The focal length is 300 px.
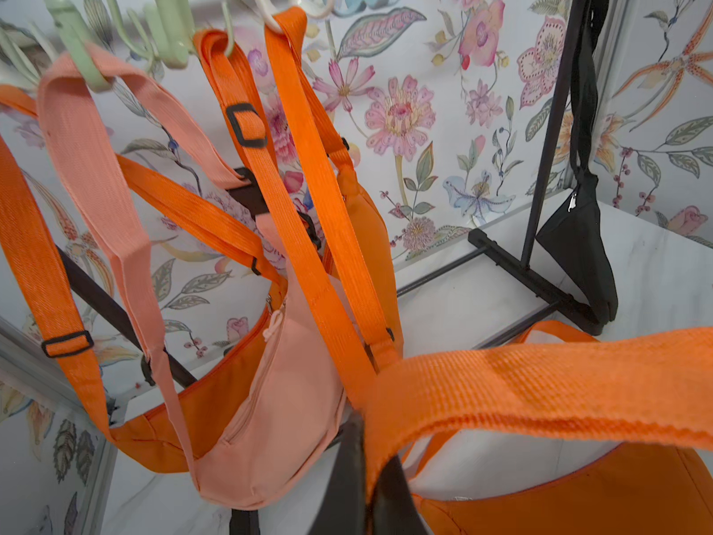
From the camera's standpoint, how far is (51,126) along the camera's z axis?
19.5 cm

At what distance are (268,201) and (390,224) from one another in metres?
0.441

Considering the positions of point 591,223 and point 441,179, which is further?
point 441,179

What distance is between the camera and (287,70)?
25.1 cm

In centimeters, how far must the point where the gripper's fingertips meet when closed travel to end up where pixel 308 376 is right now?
29.3

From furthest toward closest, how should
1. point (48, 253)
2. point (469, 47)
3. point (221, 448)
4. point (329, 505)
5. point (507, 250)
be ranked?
1. point (507, 250)
2. point (469, 47)
3. point (221, 448)
4. point (48, 253)
5. point (329, 505)

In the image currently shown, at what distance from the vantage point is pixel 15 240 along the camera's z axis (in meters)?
0.233

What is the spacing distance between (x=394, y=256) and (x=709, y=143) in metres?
0.630

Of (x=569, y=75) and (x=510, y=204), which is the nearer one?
(x=569, y=75)

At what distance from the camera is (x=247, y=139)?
239mm

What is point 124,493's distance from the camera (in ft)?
1.516

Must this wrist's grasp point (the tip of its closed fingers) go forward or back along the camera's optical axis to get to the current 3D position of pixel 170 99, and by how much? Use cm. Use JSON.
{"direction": "forward", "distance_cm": 12.7}

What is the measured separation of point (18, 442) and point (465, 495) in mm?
629

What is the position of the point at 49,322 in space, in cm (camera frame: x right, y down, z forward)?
(-25.4, 4.2, 26.1)

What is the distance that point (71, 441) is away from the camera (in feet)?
1.750

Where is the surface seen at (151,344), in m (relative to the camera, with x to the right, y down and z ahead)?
(-0.177, 0.062, 0.269)

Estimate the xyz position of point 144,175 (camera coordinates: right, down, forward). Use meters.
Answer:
(-0.184, -0.075, 0.267)

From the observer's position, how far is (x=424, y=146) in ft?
1.981

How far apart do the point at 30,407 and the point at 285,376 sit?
0.439 meters

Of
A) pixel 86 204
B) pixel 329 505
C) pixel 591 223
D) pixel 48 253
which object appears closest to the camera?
pixel 329 505

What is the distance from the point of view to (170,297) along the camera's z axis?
0.562 meters

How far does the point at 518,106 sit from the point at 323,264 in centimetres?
61.9

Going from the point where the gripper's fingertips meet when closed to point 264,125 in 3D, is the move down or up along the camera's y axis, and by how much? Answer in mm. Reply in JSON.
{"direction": "up", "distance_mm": 163}

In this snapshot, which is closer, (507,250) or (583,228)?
(583,228)

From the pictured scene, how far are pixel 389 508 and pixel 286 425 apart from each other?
1.145ft

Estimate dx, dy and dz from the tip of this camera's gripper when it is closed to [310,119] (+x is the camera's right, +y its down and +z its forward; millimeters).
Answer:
(-43, -168, 162)

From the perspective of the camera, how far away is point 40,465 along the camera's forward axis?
1.562ft
